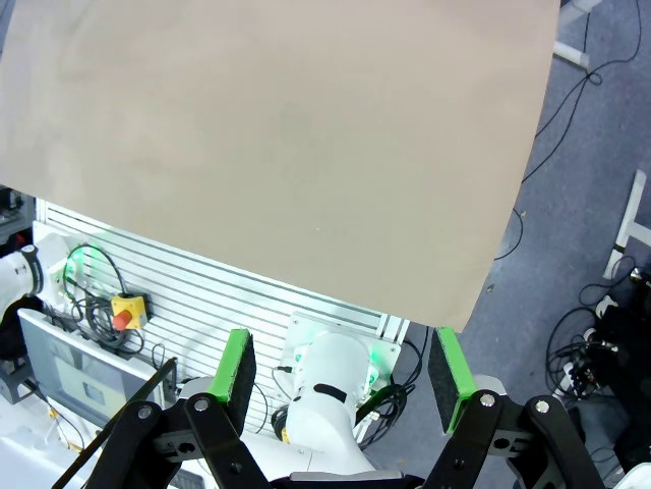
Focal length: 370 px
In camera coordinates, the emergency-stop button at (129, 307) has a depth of 78.2 centimeters.
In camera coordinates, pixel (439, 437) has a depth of 176.6 centimeters.
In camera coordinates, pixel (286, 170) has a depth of 54.4 centimeters.
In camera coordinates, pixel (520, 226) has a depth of 136.2 centimeters.
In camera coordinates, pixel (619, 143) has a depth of 116.5 centimeters.
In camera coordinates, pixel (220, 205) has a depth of 57.9 centimeters.
